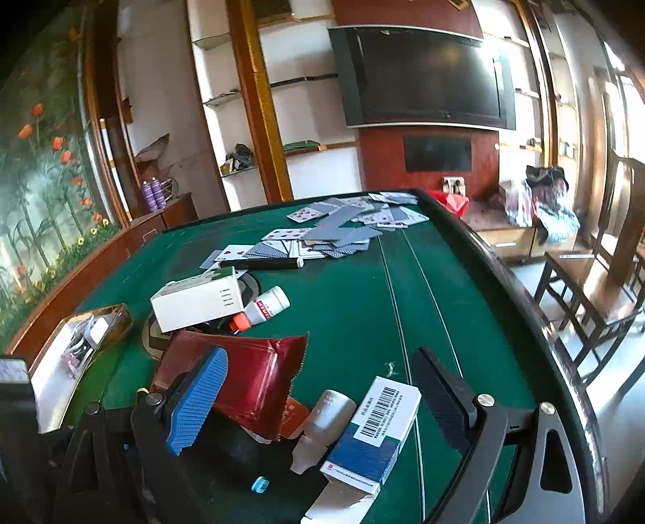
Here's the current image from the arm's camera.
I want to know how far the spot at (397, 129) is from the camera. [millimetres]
1304 mm
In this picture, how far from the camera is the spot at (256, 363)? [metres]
0.180 m
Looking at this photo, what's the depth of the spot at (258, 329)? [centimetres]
26.7 cm
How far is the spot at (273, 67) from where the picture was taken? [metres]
1.100 m
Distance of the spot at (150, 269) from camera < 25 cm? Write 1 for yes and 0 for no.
0
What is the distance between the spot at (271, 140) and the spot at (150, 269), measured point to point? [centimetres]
120.2 cm
